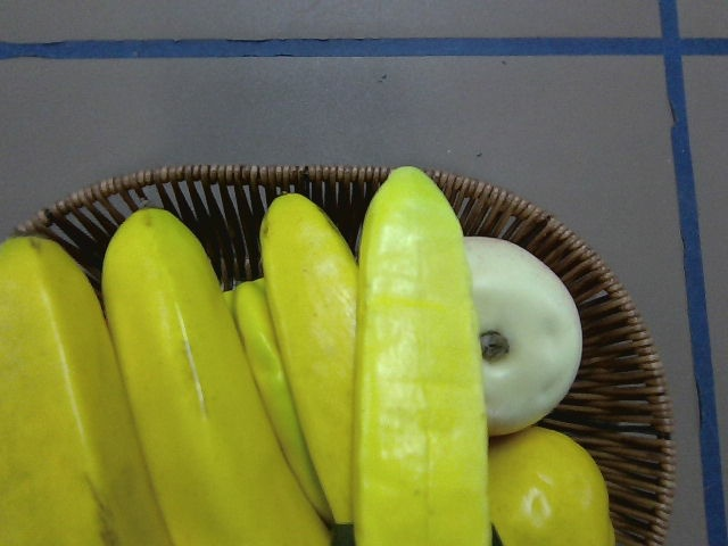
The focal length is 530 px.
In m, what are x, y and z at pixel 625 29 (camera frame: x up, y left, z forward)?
(0.132, -0.142, 0.286)

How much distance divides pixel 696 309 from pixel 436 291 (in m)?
0.20

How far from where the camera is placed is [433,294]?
14.5 centimetres

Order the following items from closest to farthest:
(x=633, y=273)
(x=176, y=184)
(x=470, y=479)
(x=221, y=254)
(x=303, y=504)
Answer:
(x=470, y=479), (x=303, y=504), (x=176, y=184), (x=221, y=254), (x=633, y=273)

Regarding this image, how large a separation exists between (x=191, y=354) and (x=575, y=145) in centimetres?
22.1

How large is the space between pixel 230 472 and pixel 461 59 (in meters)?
0.23

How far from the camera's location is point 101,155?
26.7 cm

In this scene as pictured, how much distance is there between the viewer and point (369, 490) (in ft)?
0.42

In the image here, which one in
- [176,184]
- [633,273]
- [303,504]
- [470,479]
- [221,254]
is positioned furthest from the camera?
[633,273]

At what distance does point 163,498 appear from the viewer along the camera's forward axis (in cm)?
15.7

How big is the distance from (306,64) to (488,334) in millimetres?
177

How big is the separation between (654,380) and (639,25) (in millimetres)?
194

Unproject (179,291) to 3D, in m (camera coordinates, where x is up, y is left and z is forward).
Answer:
(-0.007, 0.061, 0.172)

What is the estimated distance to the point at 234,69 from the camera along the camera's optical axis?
0.28m

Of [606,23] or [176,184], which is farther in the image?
[606,23]

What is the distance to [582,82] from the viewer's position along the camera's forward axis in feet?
0.93

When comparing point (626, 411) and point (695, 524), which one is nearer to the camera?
point (626, 411)

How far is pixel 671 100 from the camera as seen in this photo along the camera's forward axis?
283 mm

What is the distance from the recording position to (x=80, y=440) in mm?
143

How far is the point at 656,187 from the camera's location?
0.911 ft

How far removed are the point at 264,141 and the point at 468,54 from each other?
0.12 meters

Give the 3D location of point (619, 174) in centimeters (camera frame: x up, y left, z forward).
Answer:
(5.1, -13.4, 27.8)

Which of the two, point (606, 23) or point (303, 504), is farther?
point (606, 23)
